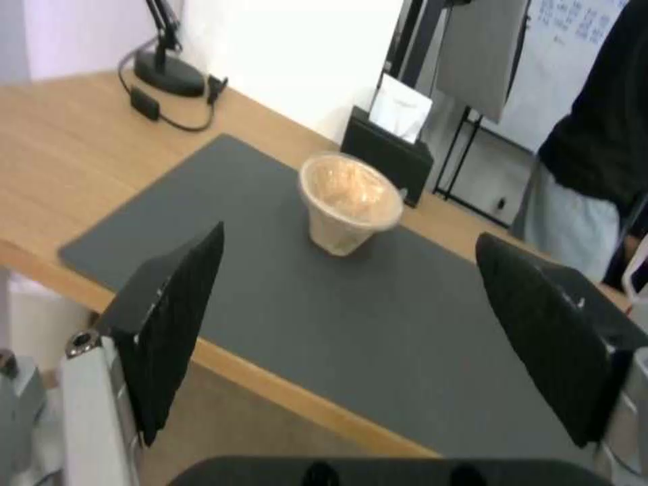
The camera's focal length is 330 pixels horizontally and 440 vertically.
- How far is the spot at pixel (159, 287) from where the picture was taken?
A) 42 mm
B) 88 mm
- B)
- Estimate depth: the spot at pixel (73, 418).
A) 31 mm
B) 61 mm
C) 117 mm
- B)
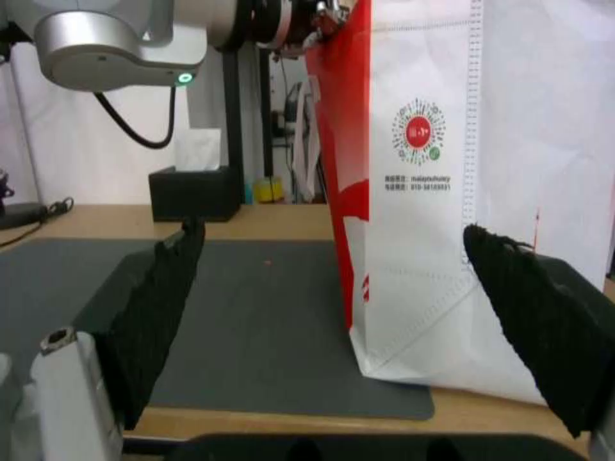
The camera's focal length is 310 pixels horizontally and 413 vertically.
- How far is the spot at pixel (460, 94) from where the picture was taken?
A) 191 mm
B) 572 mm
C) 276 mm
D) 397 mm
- C)
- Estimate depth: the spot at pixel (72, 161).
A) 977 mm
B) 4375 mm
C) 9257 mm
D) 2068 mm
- A)
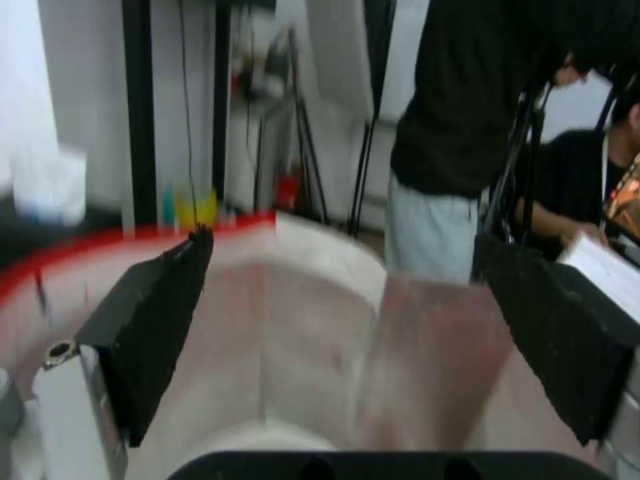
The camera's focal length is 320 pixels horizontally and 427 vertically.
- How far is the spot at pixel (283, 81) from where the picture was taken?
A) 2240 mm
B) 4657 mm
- A)
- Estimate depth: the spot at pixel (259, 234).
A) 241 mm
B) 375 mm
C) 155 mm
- A)
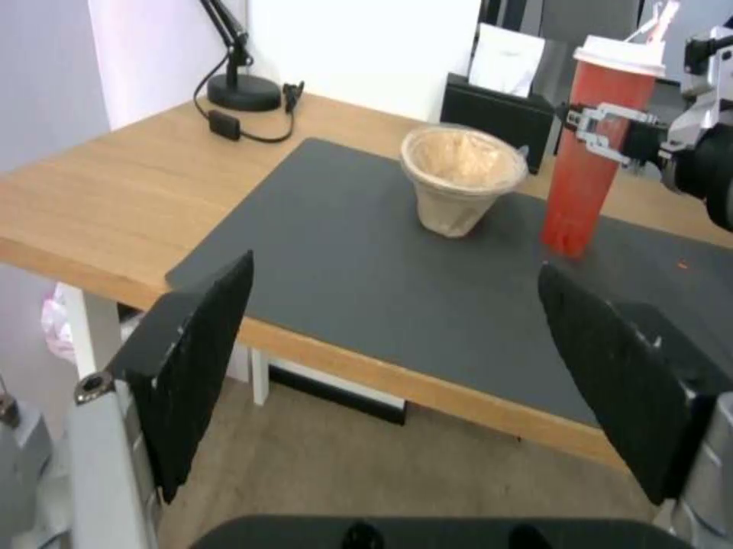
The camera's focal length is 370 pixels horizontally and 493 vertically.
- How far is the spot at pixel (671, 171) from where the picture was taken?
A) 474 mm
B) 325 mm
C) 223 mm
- B)
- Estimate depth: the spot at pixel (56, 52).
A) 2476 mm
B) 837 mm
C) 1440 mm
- B)
